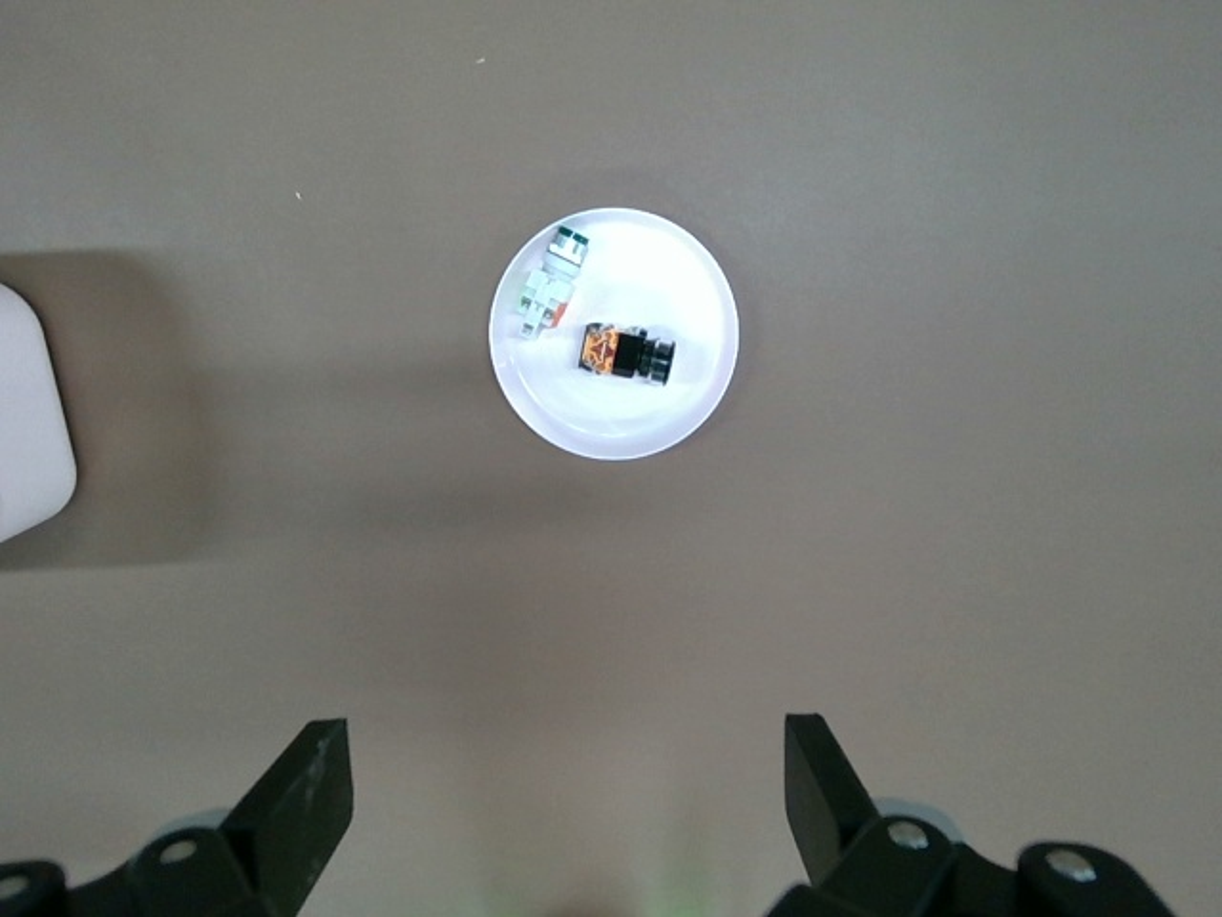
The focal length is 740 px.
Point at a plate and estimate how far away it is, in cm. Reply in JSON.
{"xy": [631, 430], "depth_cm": 57.3}
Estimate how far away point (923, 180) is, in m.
0.523
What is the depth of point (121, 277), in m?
0.566
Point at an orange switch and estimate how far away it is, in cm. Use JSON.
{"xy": [629, 352], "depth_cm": 53.6}
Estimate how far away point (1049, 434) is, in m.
0.562
